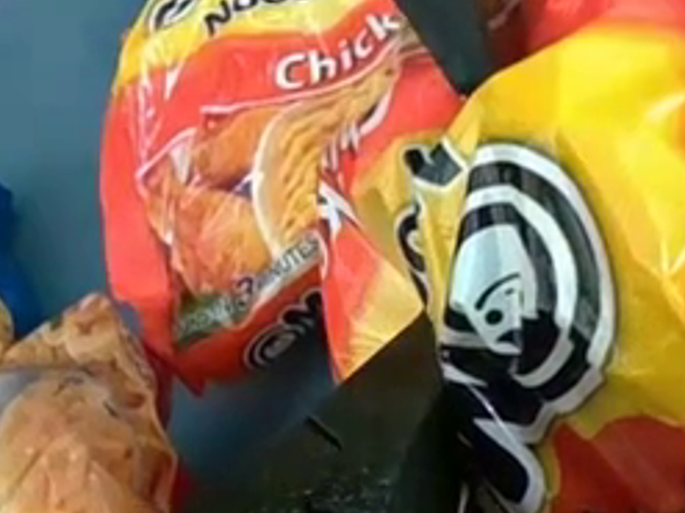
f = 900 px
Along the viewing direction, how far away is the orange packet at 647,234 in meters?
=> 0.068 m
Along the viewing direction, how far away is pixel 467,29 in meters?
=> 0.086 m
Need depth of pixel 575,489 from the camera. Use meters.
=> 0.083 m
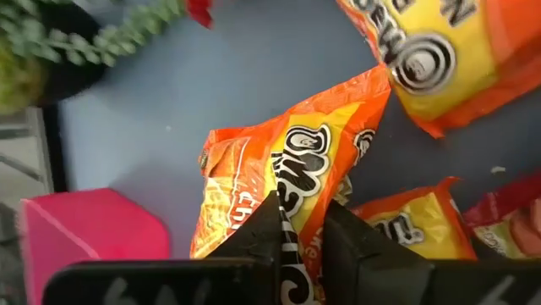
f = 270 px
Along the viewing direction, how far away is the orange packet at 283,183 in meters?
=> 0.098 m
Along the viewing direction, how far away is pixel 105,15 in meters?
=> 0.237 m
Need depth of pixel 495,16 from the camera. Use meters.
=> 0.088 m
